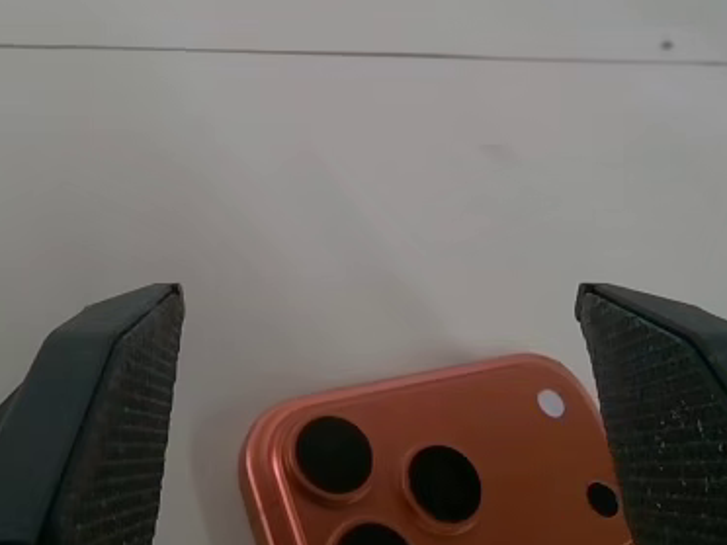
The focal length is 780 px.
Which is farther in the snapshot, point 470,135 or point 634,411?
point 470,135

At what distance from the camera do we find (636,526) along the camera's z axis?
0.091m

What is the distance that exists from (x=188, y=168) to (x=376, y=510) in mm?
88

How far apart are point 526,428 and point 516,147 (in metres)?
0.096

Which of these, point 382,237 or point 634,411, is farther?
point 382,237

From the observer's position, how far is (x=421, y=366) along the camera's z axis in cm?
16.5

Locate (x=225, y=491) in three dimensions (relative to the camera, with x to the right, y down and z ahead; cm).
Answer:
(-2.4, 3.9, 13.6)

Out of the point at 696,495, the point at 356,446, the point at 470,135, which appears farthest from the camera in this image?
the point at 470,135

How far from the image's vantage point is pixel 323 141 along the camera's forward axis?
0.644ft

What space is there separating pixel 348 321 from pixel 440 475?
3.9cm

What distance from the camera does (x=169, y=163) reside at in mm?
173

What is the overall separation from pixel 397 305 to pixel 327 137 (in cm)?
5.2

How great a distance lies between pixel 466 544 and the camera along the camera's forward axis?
0.136 meters

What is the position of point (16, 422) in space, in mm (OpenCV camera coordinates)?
(-30, 13, 65)

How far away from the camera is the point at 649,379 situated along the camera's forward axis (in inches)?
3.41

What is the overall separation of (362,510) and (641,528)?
54 mm

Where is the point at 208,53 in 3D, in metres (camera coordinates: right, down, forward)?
(-0.041, -0.059, 0.201)

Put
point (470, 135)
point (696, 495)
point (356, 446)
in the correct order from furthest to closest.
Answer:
point (470, 135)
point (356, 446)
point (696, 495)

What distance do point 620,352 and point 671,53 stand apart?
0.230 meters

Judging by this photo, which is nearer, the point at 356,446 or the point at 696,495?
the point at 696,495

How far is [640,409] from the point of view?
0.089 m

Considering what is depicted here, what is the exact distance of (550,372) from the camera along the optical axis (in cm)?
16.6

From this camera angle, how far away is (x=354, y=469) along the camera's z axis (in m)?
0.135
